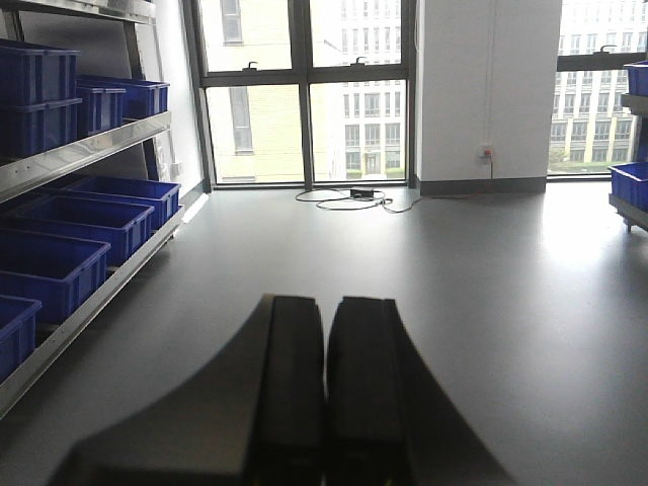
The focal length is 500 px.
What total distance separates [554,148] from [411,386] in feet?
13.115

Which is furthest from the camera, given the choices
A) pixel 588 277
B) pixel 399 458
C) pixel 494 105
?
pixel 494 105

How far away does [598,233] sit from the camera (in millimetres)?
2639

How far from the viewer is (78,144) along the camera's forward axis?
1727 mm

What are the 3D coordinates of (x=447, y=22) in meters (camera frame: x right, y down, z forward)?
(0.862, -1.264, 3.210)

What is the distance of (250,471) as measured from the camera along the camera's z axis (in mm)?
66

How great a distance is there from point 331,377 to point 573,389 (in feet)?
5.420

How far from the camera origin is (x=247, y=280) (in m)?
2.301

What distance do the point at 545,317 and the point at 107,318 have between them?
67.01 inches

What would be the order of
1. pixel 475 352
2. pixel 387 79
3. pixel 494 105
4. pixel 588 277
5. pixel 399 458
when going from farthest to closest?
pixel 387 79 > pixel 494 105 > pixel 588 277 > pixel 475 352 > pixel 399 458

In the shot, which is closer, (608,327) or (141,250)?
(608,327)

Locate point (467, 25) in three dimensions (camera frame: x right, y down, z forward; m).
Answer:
(0.989, -1.242, 3.203)

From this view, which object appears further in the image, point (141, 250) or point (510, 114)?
point (510, 114)

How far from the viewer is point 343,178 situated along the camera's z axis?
152.72 inches

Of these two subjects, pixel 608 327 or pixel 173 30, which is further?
pixel 173 30

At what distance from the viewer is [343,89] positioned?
368.7 centimetres

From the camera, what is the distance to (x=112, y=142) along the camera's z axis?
2.002m

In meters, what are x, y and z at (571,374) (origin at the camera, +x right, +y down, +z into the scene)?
(0.795, 0.473, 1.541)

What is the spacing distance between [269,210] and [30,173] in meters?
1.991

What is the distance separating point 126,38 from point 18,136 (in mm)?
1357

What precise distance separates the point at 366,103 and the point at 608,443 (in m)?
2.846

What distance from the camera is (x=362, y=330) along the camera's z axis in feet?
0.338

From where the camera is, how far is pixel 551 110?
331.7 cm
